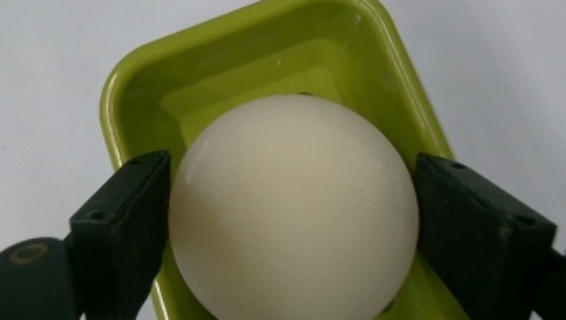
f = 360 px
Out of the round cream-white soap bar located at column 292, row 218 and the lime-green dish located at column 236, row 90, which one is the farther away?
(1) the lime-green dish (2) the round cream-white soap bar
1
In this picture, how far from the camera is pixel column 32, row 271?
(1) 1.0in (2) 2.1in (3) 0.5in
2
Estimate depth: pixel column 390, row 198.
(1) 1.5in (2) 3.1in
2
I'd like the distance from the camera to pixel column 420, row 4.
(1) 5.7in (2) 2.7in
1
Is pixel column 327, row 160 less than 6.6in out from the lens?
(1) Yes (2) No
1
If you measured straight from the round cream-white soap bar located at column 292, row 218 to pixel column 420, row 4 with a ruler, what would you get?
(1) 4.5in (2) 2.2in (3) 1.1in (4) 9.1in
1
